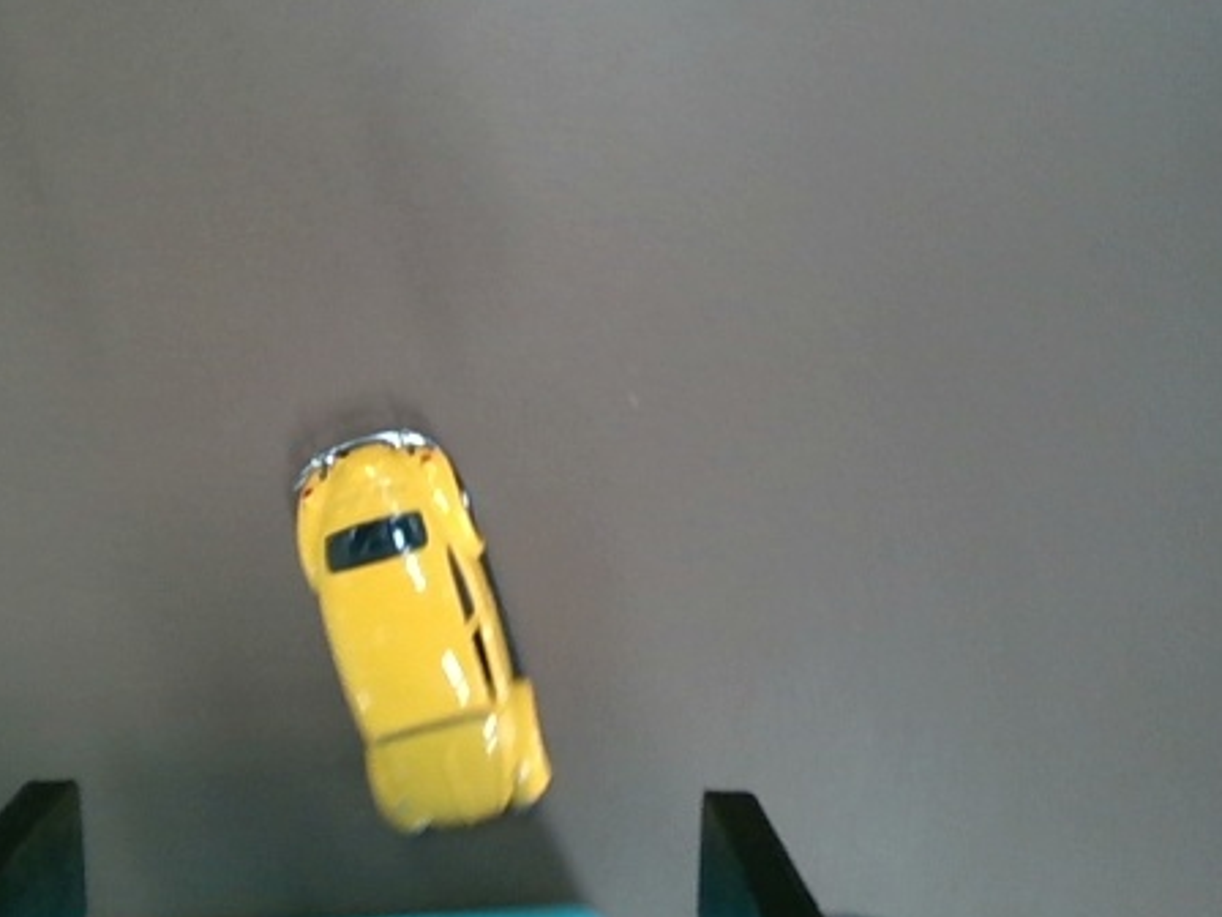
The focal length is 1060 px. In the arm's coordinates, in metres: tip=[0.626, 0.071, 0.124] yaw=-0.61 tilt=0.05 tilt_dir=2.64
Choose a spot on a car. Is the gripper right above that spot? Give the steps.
Car: pixel (418, 637)
Spot straight below the gripper: (444, 620)
Gap right in the picture ≈ -0.006 m
Gap up in the picture ≈ -0.004 m
Picture right, in the arm's axes = (cos(yaw), sin(yaw)) = (cos(-0.61), sin(-0.61)) = (0.820, -0.573)
Picture up, in the arm's axes = (-sin(yaw), cos(yaw)) = (0.573, 0.820)
Move = gap right × picture right + gap up × picture up = -0.006 × (0.820, -0.573) + (-0.004) × (0.573, 0.820) = (-0.007, 0.000) m
New position = tip + move = (0.626, 0.071) + (-0.007, 0.000) = (0.619, 0.071) m
Length of the move = √((-0.007)² + 0.000²) = 0.007 m
Lined up (within 0.02 m)? 0.007 < 0.02, so yes
